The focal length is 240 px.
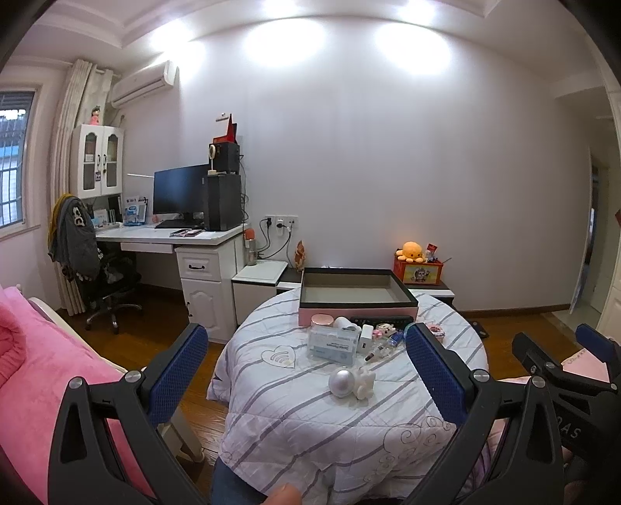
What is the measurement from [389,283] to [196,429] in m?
1.041

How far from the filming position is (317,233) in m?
1.731

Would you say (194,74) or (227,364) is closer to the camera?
(227,364)

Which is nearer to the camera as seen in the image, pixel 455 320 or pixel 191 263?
pixel 455 320

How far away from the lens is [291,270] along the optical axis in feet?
5.670

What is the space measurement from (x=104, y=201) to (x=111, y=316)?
1226 mm

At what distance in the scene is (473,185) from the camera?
4.820 feet

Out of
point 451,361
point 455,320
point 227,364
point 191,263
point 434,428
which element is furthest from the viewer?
point 191,263

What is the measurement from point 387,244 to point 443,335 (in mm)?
1317

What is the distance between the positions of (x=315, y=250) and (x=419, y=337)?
5.498ft

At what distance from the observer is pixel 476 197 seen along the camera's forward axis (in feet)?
4.887

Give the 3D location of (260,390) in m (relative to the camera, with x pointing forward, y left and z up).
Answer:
(0.335, 0.071, -0.215)

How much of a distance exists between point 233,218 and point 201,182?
384mm

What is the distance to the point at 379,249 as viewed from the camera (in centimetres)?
170.7

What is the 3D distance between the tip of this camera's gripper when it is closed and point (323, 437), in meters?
0.254

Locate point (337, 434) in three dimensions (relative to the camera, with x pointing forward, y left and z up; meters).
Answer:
(0.259, -0.044, -0.244)

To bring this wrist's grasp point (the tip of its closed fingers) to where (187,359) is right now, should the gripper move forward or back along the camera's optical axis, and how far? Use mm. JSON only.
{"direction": "back", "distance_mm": 45}

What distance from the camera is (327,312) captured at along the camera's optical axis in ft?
1.683

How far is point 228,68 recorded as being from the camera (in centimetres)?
144.7

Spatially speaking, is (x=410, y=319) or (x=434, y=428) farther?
(x=410, y=319)

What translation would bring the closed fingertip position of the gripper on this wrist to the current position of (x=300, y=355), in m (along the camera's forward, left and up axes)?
(0.289, 0.008, -0.151)

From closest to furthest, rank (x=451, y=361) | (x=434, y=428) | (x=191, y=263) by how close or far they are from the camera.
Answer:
(x=451, y=361)
(x=434, y=428)
(x=191, y=263)

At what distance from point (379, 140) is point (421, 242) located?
0.811 meters

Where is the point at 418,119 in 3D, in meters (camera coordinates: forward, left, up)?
(1.407, -0.833, 1.000)

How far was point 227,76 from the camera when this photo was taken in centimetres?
147.0

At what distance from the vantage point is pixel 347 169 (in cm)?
158.1

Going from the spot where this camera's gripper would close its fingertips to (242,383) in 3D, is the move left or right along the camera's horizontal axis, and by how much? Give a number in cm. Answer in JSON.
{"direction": "left", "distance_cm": 10.7}
